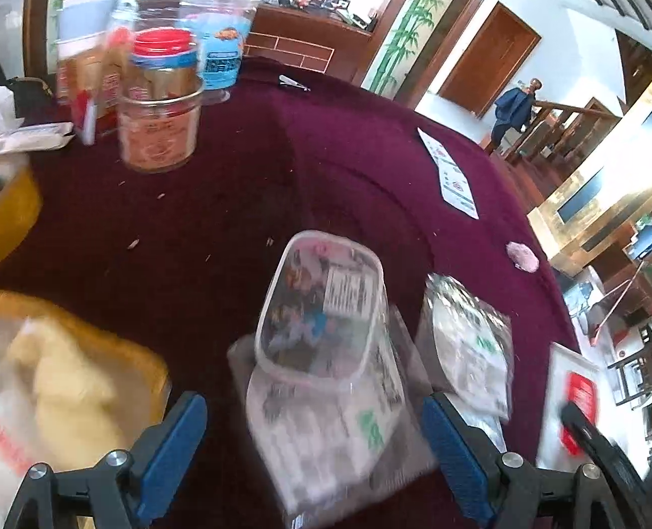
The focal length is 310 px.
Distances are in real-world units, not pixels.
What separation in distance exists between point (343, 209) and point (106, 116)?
279 millimetres

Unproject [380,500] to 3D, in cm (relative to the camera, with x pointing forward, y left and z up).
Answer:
(15.7, -3.8, -15.2)

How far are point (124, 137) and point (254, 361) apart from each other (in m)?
0.231

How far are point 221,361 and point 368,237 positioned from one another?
0.605 ft

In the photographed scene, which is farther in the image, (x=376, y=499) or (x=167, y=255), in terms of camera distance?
(x=167, y=255)

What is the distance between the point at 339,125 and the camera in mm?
434

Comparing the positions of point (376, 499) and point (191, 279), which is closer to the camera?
point (376, 499)

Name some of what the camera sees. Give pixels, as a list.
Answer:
- clear box (319, 310)

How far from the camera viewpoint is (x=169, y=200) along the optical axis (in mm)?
244

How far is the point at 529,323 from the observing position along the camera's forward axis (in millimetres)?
337

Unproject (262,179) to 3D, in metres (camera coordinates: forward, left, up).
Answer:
(0.299, 0.063, 0.086)

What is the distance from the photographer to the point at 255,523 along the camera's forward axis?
0.420ft

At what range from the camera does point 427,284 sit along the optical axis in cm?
29.5

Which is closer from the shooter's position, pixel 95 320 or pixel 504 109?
pixel 95 320

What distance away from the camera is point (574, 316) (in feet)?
5.504

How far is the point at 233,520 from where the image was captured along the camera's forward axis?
0.410 ft

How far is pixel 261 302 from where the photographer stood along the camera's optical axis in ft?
0.720
